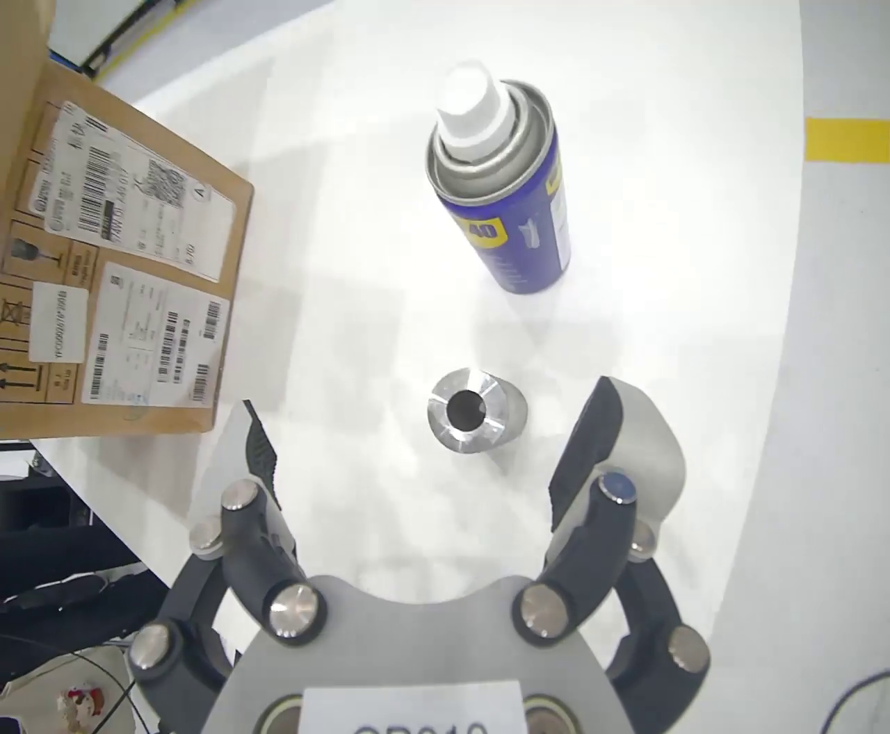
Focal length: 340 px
Query: Do you know how wide the spray can near <492, 151> is, in millimeters?
Result: 44
Query: Tell me the distance from the camera to the spray can near <492, 151>. Use millimeters.
Result: 98
